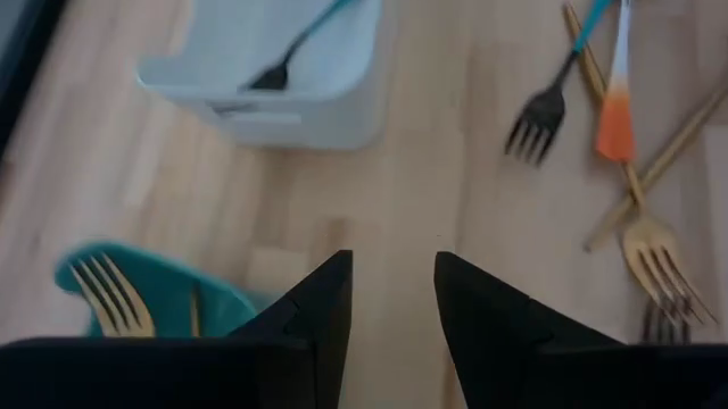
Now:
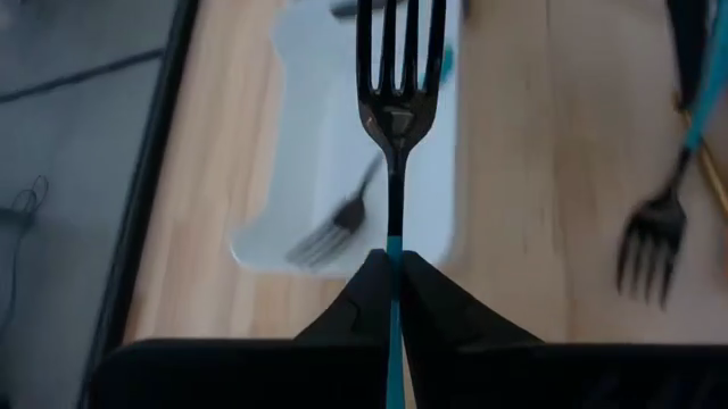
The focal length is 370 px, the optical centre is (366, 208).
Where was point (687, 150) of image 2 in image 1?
[575, 52]
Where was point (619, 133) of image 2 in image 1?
[524, 38]
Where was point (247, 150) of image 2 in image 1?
[165, 20]
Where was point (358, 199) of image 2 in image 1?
[282, 65]
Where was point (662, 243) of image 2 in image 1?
[543, 129]
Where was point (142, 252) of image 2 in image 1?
[19, 117]
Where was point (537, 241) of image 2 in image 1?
[444, 122]
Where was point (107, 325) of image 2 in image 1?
out of view
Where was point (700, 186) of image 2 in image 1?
[578, 85]
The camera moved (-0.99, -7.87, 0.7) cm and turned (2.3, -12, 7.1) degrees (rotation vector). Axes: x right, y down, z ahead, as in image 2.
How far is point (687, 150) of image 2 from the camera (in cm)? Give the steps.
In image 1: (575, 52)
Lens distortion: small
Without the rotation = (575, 52) rotated by (-2.3, 12, -7.1) degrees = (662, 14)
Disparity in y = 14 - 150 = -136 px
Pixels from centre = 14 - 208 = -194 px
Depth = (focal length · move down - pixels from centre · move ahead) / disparity = (370 · (-7.87) - (-194) · 0.7) / (-136) = (-2911.9 - (-135.8)) / (-136) = -2776.1 / (-136) = 20.4 cm
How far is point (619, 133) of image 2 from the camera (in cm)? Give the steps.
In image 1: (524, 38)
Lens distortion: small
Without the rotation = (524, 38) rotated by (-2.3, 12, -7.1) degrees = (597, 13)
Disparity in y = 13 - 133 = -120 px
Pixels from centre = 13 - 208 = -195 px
Depth = (focal length · move down - pixels from centre · move ahead) / disparity = (370 · (-7.87) - (-195) · 0.7) / (-120) = (-2911.9 - (-136.5)) / (-120) = -2775.4 / (-120) = 23.1 cm
